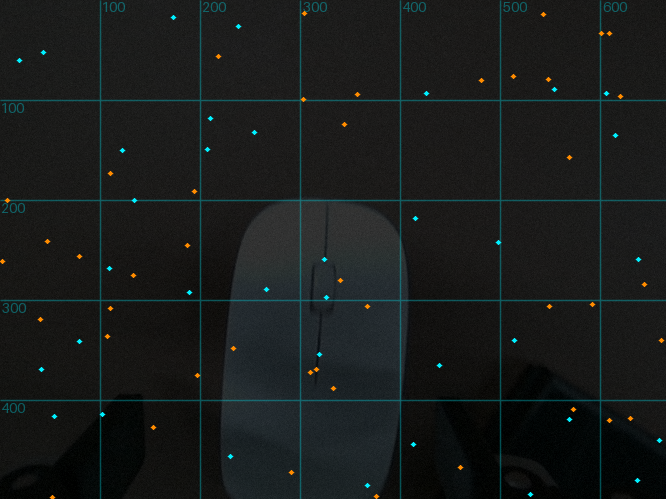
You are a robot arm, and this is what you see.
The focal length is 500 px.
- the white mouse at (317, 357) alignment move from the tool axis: Right 9 mm, up 21 mm
